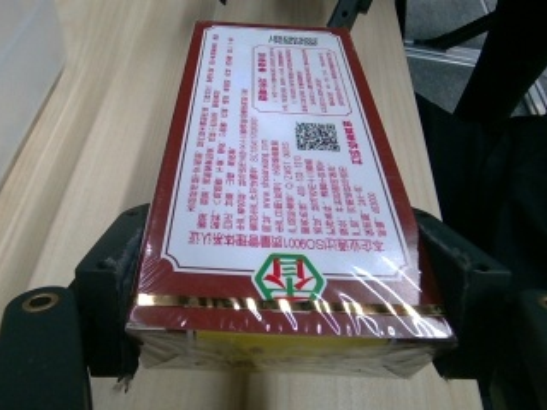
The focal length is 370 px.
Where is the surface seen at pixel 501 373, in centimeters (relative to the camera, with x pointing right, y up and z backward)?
(4.1, -3.1, -7.1)

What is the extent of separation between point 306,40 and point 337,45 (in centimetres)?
1.1

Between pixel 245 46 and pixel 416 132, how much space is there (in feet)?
0.484

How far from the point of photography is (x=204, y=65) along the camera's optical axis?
0.113m

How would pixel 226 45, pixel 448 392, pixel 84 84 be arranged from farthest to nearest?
1. pixel 84 84
2. pixel 448 392
3. pixel 226 45

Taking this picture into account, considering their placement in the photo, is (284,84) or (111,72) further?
(111,72)

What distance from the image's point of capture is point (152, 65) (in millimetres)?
228

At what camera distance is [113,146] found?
0.193 m

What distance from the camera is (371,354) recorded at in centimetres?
7.3

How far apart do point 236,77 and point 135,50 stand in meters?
0.159

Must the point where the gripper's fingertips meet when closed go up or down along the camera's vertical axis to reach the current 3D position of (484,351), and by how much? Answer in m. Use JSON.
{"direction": "down", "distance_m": 0.020}

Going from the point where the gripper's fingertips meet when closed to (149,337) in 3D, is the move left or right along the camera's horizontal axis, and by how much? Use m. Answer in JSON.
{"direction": "left", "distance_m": 0.021}

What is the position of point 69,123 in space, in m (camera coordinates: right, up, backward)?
(-0.113, 0.045, -0.196)

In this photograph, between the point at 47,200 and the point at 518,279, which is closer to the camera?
the point at 47,200

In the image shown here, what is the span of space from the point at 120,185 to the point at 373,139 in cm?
13.4

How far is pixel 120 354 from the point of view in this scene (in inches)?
2.63

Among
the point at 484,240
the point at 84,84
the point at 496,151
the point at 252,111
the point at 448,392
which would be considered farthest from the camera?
the point at 496,151

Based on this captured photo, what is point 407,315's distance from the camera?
0.231ft

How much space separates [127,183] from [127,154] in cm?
1.9

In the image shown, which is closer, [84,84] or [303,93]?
[303,93]

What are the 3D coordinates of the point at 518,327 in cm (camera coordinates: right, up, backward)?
(4.1, -2.1, -6.6)

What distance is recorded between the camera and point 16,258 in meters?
0.155

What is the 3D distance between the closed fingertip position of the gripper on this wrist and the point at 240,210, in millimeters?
36

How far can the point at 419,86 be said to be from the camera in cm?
124.9

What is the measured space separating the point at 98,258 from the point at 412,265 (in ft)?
0.202

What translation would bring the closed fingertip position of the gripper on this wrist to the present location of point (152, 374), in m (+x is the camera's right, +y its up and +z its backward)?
(-0.047, -0.060, -0.029)

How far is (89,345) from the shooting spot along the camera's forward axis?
0.067 meters
